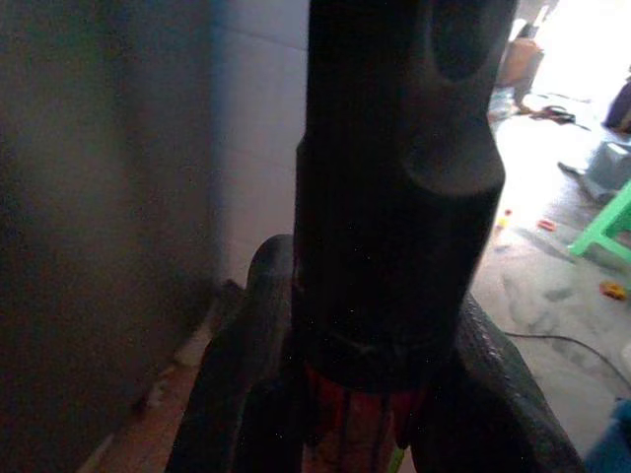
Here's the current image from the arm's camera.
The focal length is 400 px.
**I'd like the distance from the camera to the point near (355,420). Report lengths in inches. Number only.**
2.6

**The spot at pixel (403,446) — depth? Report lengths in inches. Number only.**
2.8

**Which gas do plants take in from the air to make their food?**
Carbon dioxide

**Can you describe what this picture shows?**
A dark gripper-like device fills the middle of the view, with a grey surface on the left and a bright floor scattered with small items on the right.

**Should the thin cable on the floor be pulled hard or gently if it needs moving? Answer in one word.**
Gently

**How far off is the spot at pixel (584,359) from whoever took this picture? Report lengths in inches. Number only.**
45.0

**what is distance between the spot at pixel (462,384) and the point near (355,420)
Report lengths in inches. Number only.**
0.7

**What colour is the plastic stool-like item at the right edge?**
It is bright green.

